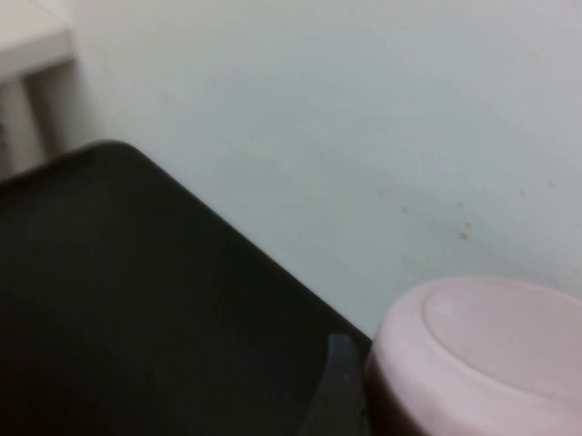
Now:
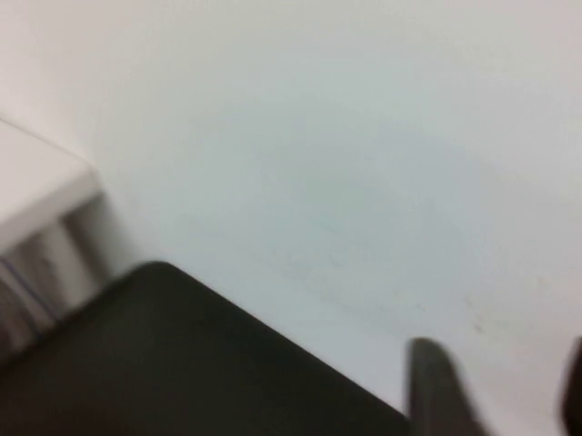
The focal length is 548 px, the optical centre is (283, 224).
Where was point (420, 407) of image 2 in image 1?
on the gripper
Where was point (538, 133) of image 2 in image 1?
out of view
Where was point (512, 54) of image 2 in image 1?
out of view
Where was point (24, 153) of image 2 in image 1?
out of view
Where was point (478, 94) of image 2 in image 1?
out of view
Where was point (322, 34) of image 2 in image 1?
out of view
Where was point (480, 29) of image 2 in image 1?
out of view
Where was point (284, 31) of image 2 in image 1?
out of view
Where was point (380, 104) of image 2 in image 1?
out of view
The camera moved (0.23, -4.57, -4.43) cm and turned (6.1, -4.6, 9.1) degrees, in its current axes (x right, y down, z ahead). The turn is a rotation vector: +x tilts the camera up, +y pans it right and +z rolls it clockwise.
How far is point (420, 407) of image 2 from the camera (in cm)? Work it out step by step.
Same point in image 1: it moves with the camera, so can't triangulate
Depth by eye ~ 8.3 cm
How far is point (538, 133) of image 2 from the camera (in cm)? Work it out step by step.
Same point in image 1: out of view, so can't triangulate
Depth by eye ~ 20.2 cm
